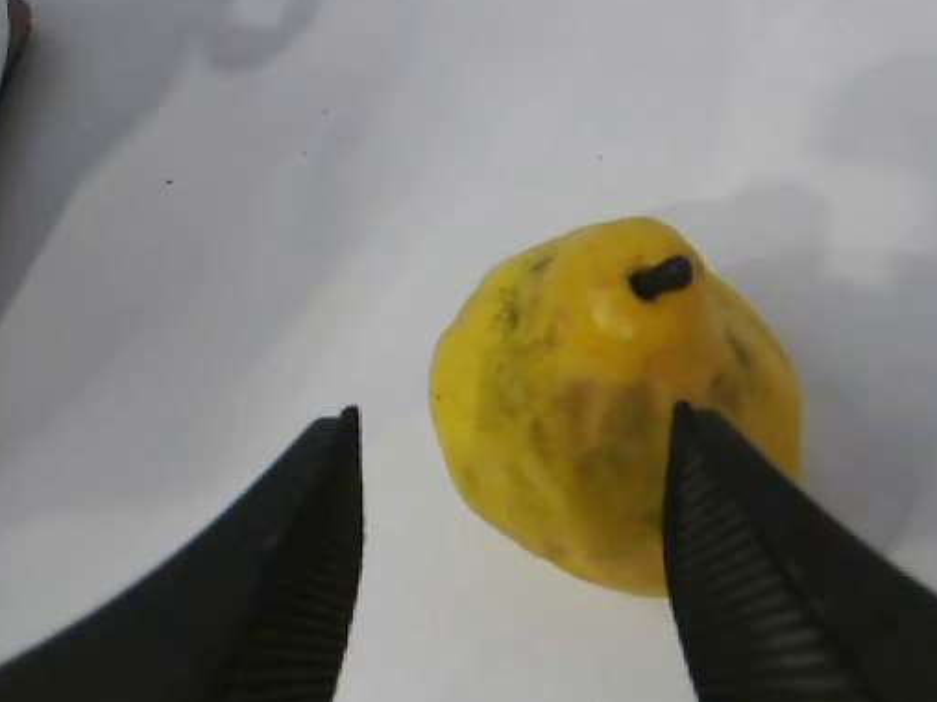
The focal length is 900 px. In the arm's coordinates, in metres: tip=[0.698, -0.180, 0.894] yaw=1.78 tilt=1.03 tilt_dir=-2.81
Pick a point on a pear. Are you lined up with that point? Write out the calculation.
Pear: pixel (616, 407)
Going straight down, the gripper lands at: (569, 589)
Gap right in the image ≈ 0.014 m
Gap up in the image ≈ 0.017 m
Image right, in the arm's axes = (cos(yaw), sin(yaw)) = (cos(1.78), sin(1.78)) = (-0.208, 0.978)
Image up, in the arm's axes = (-sin(yaw), cos(yaw)) = (-0.978, -0.208)
Move = gap right × image right + gap up × image up = 0.014 × (-0.208, 0.978) + 0.017 × (-0.978, -0.208) = (-0.020, 0.010) m
New position = tip + move = (0.698, -0.180) + (-0.020, 0.010) = (0.678, -0.170) m
Distance to move = √((-0.020)² + 0.010²) = 0.022 m
Lined up (within 0.02 m)? 0.022 ≥ 0.02, so no
